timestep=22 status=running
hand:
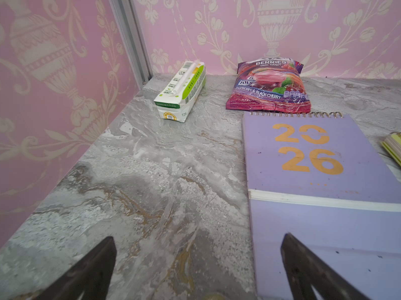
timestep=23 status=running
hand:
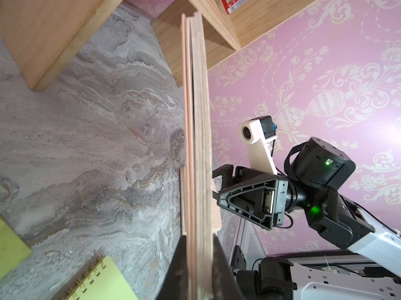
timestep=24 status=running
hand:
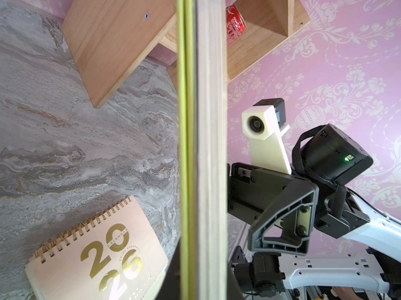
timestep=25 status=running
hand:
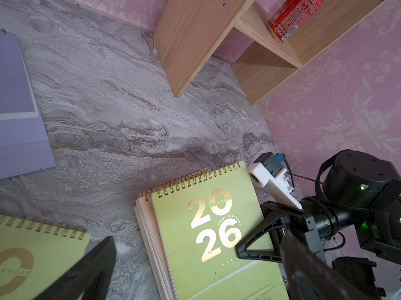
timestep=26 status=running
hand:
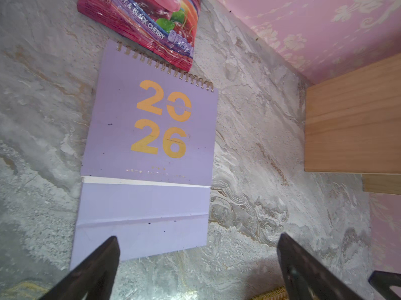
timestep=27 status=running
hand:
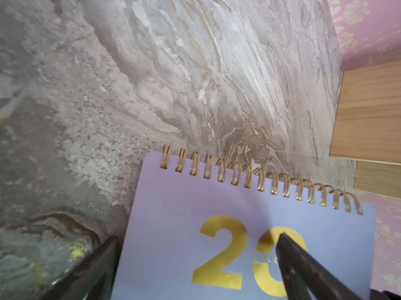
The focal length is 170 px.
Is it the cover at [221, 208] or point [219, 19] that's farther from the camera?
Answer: Looking at the cover at [221, 208] and point [219, 19], the one further back is point [219, 19].
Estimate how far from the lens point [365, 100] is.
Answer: Seen from the camera, point [365, 100] lies at a depth of 35.8 centimeters.
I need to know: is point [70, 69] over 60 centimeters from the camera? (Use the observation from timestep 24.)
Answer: no
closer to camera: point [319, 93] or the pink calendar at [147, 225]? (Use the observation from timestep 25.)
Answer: The nearer to the camera, of point [319, 93] and the pink calendar at [147, 225], is the pink calendar at [147, 225].
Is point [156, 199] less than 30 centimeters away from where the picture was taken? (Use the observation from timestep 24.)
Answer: no
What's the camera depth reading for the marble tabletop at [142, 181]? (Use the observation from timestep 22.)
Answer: From the lens, the marble tabletop at [142, 181] is about 21.4 centimeters away.
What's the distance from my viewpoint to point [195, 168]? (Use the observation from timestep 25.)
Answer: Measured from the camera, point [195, 168] is 38.0 centimeters away.
